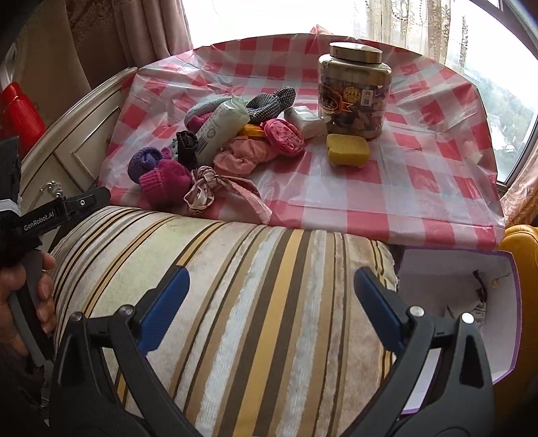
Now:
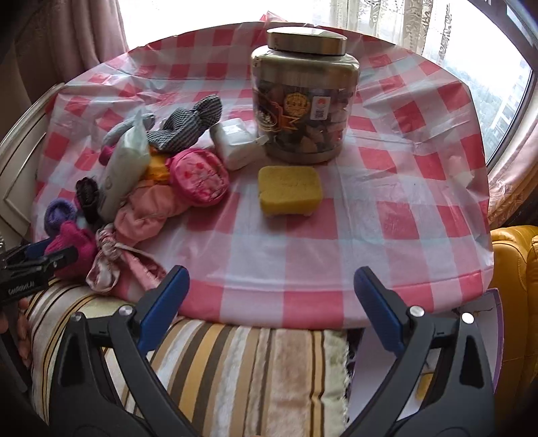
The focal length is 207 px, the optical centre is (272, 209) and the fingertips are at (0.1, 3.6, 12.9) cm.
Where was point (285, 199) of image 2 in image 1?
[346, 152]
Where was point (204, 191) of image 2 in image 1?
[290, 144]
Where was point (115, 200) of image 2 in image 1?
[215, 146]
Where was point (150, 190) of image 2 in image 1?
[247, 141]
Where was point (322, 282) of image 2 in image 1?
[373, 208]
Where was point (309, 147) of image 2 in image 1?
[360, 126]
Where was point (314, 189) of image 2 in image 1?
[365, 149]
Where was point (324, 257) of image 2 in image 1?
[373, 194]
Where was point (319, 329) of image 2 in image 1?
[373, 238]
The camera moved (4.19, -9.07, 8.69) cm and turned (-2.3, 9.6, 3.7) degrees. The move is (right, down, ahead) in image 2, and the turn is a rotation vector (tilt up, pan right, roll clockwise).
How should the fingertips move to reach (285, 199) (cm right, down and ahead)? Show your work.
Match in image 1: (346, 152)
Lens distortion: too large to triangulate
Estimated depth ≈ 20.7 cm
Right of the camera = (x − centre x) × depth ÷ focal length = (285 − 272) × 20.7 ÷ 207 = 1.3 cm
Down from the camera = (y − centre y) × depth ÷ focal length = (199 − 209) × 20.7 ÷ 207 = -1.0 cm
From the fingertips = (right, down, depth) − fingertips = (1.3, -1.0, 20.7) − (0.1, 3.6, 12.9) = (1.2, -4.6, 7.8) cm
Between the fingers? no
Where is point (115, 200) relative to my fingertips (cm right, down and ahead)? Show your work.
Match in image 1: (215, 146)
Lens distortion: noticeable, but triangulation still works here
Corrected for the turn = (215, 146) rotated by (2.3, -9.6, -3.7) degrees = (170, 138)
Parallax in y = 138 − 200 = -62 px
Pixels from centre = 138 − 209 = -71 px
Depth = (focal length × move down − pixels from centre × move ahead) ÷ parallax = (207 × (-9.07) − (-71) × 8.69) ÷ (-62) = (-1877.49 − (-616.99)) ÷ (-62) = -1260.5 ÷ (-62) = 20.3 cm
Right of the camera ≈ -19.5 cm
Down from the camera ≈ -1.1 cm
From the fingertips = (right, down, depth) − fingertips = (-19.5, -1.1, 20.3) − (0.1, 3.6, 12.9) = (-19.6, -4.7, 7.4) cm
Between the fingers? no
